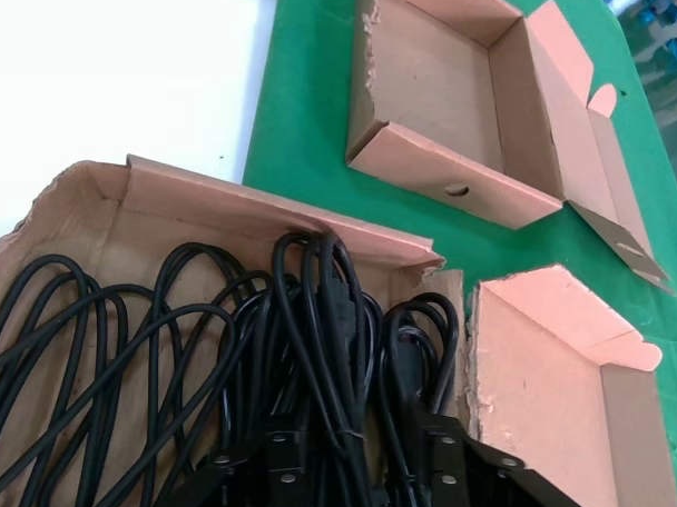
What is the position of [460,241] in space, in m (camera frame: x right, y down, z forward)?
(0.099, -0.009, 0.352)

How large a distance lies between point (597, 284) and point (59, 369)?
436mm

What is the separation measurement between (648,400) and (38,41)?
51.4 centimetres

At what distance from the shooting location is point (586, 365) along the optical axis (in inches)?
13.88

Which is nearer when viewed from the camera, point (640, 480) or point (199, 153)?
point (199, 153)

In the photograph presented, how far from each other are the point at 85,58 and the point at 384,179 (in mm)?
216

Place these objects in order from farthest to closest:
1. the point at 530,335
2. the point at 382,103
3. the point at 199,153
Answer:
the point at 382,103 > the point at 530,335 > the point at 199,153

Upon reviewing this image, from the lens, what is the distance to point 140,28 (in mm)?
306

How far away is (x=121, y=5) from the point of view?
307mm

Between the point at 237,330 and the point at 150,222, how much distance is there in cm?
8.2

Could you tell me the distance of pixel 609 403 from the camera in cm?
35.0

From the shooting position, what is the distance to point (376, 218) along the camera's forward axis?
322 millimetres

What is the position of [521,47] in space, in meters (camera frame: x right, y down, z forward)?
(0.190, -0.214, 0.446)

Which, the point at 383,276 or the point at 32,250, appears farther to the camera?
the point at 383,276

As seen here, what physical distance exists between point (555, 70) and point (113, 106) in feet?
1.52

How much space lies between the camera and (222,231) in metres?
0.26

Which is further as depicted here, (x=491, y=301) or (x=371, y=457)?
(x=491, y=301)

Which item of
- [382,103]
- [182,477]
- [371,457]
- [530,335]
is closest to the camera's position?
[182,477]

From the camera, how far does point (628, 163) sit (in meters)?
0.55

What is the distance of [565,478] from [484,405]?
3.85 inches

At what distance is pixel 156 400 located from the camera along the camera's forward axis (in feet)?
0.68

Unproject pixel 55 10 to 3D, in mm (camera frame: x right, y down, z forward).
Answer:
(-184, -158, 284)

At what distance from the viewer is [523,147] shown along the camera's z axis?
0.40 metres
